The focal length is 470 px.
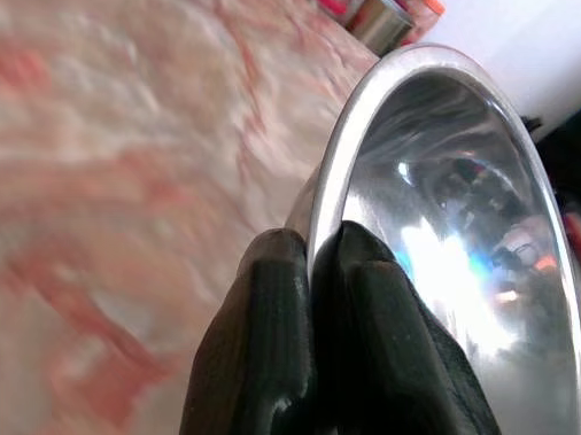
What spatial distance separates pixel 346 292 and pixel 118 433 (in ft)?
0.54

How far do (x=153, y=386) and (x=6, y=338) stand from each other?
0.07 metres

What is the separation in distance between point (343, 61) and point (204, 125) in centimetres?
40.6

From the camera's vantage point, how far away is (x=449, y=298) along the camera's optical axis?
0.632ft

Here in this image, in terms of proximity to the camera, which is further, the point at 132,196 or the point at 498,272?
the point at 132,196

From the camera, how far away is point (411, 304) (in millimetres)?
69

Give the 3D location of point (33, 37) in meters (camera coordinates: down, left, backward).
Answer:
(-0.126, 0.179, -0.315)

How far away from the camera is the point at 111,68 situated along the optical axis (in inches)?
13.61

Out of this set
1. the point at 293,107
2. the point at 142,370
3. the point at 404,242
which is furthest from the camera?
the point at 293,107

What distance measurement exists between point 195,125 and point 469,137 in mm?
239

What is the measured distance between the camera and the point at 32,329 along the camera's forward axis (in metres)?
0.20

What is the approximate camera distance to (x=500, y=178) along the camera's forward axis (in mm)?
192

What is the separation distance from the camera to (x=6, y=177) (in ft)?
0.77

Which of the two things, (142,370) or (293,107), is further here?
(293,107)

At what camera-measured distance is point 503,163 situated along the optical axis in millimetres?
189

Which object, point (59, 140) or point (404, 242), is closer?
point (404, 242)

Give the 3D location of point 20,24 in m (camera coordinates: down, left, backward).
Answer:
(-0.135, 0.189, -0.315)

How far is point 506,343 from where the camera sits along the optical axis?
0.20m

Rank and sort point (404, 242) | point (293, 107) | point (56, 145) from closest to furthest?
point (404, 242) → point (56, 145) → point (293, 107)

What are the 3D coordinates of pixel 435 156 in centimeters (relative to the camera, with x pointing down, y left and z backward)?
(-2.3, -5.5, -17.8)

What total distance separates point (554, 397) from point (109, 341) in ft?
0.64

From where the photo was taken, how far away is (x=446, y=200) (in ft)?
0.62
